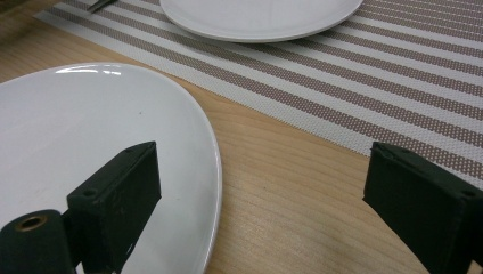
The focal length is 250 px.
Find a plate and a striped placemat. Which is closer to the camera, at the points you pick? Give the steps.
Plate: pixel (248, 21), depth ~ 23.3 cm
Striped placemat: pixel (376, 80), depth ~ 18.1 cm
Compare the depths: 18.1 < 23.3
Answer: striped placemat
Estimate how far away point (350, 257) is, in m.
0.115
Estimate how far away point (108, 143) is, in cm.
15.5
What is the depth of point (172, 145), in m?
0.144
